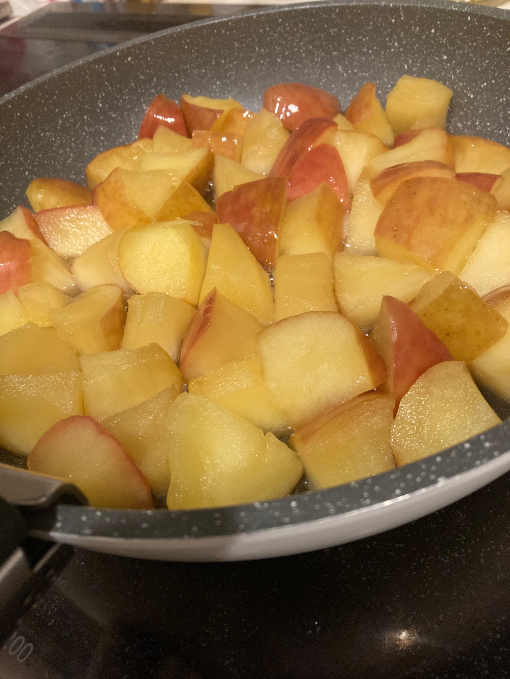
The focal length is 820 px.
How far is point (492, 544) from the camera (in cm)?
22.9
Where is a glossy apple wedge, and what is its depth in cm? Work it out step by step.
Pixel: (223, 457)
Edge pixels: (168, 434), (294, 486)
Apparent size = √((294 - 168)² + (486 - 434)²) = 136 px
Actual size ≈ 3.8 cm
Distance from the camera = focal length × actual size / apparent size = 820 × 3.8 / 136 = 22.9 cm
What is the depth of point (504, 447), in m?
0.187
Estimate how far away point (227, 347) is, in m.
0.261
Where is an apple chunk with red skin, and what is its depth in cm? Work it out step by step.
Pixel: (91, 463)
Edge pixels: (43, 434), (153, 504)
Apparent size = √((153 - 43)² + (504 - 434)²) = 130 px
Actual size ≈ 3.6 cm
Distance from the camera = focal length × actual size / apparent size = 820 × 3.6 / 130 = 22.7 cm
